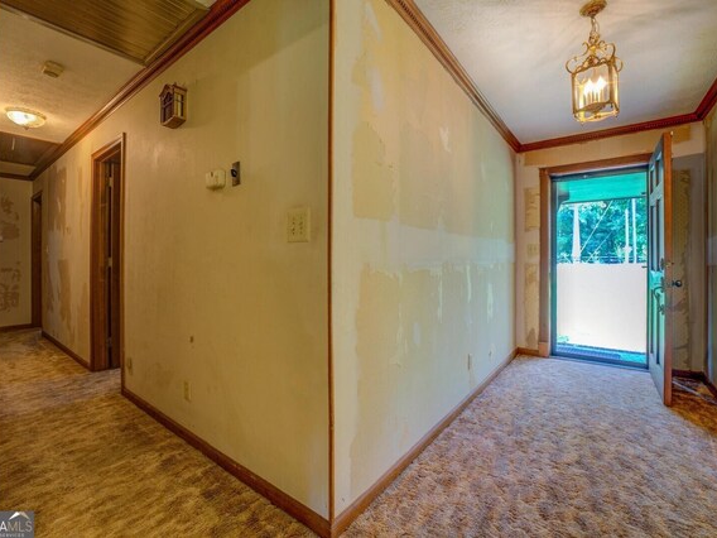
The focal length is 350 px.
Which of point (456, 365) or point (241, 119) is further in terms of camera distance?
point (456, 365)

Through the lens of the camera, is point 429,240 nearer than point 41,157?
Yes

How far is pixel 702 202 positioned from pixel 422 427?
11.3ft

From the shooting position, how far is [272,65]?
163 centimetres

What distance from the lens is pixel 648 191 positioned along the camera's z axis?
3357 millimetres

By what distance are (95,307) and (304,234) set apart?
3.15 meters

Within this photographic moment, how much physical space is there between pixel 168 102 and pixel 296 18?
3.75 feet

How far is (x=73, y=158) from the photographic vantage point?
155 inches

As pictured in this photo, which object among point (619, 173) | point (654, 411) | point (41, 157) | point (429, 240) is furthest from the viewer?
point (41, 157)

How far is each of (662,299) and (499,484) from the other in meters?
2.16

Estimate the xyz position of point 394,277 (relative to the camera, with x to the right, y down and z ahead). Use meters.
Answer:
(0.19, 0.04, 1.82)

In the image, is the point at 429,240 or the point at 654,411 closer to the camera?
the point at 429,240

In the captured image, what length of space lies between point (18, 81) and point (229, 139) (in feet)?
7.70

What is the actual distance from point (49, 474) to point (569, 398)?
3514 mm

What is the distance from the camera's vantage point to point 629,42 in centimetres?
226

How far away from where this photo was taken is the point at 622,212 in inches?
243

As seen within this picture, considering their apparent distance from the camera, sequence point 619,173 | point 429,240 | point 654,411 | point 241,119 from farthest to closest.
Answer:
point 619,173, point 654,411, point 429,240, point 241,119

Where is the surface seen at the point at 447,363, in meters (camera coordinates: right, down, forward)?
(0.61, 0.64, 2.40)

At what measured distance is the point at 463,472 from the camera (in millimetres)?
1856

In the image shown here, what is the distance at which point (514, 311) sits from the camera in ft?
13.3

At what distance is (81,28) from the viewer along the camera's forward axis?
2062 millimetres

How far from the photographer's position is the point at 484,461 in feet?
6.43

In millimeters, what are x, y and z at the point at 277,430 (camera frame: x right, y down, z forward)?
(-377, 746, 1617)
